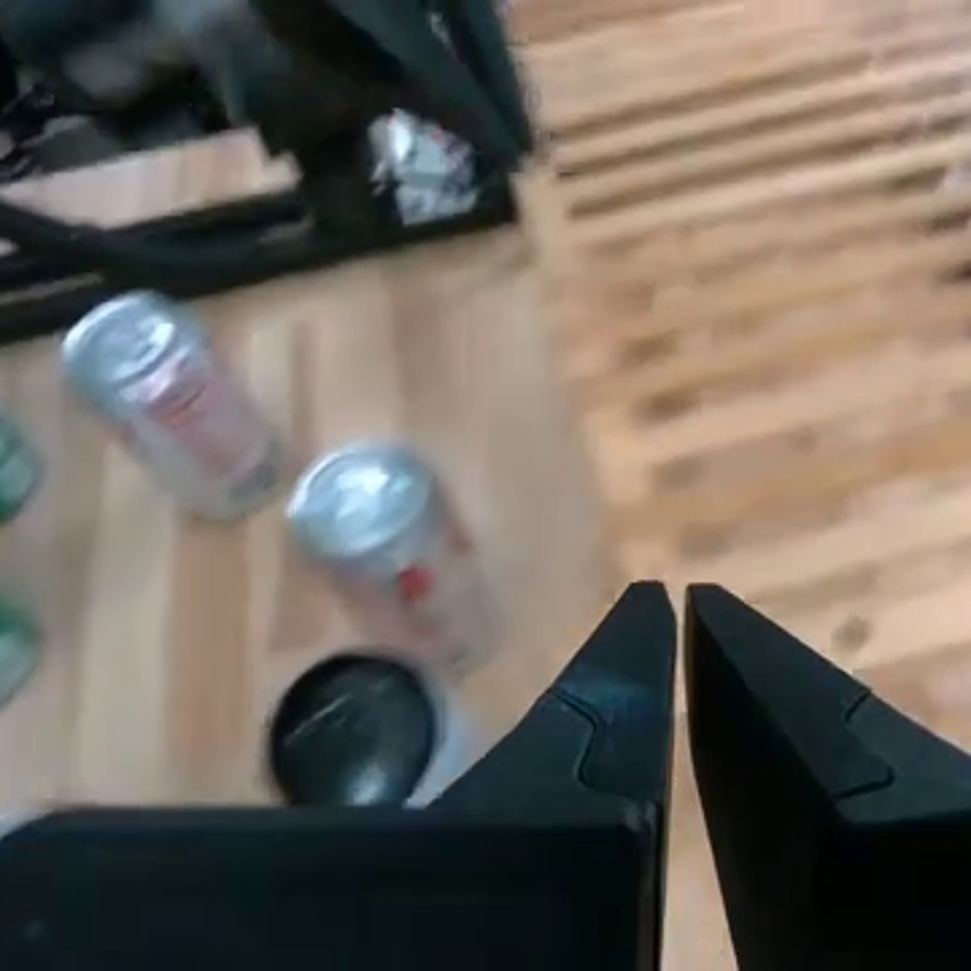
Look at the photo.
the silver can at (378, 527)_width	5.5cm
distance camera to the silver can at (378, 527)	33.9cm
